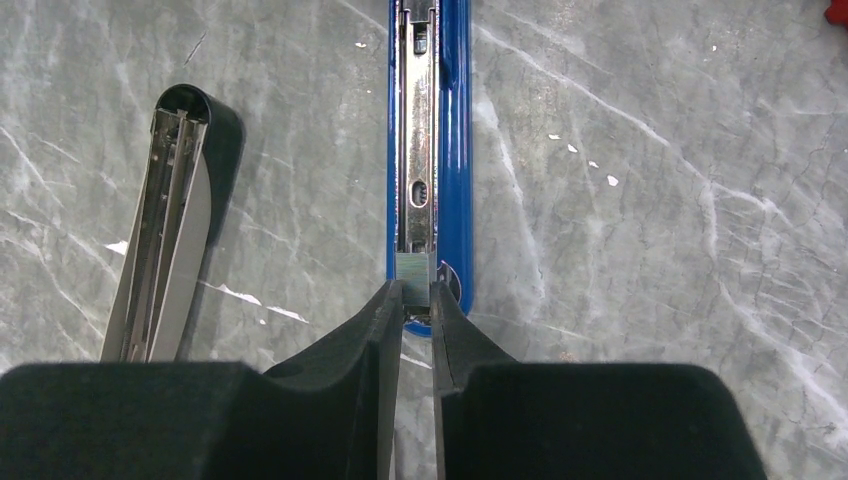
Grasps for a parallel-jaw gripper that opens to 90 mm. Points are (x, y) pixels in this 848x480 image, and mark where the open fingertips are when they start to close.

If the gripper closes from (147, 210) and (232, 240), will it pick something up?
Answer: Yes

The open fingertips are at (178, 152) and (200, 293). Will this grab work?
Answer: No

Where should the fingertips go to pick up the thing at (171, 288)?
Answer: [[130, 201], [251, 246]]

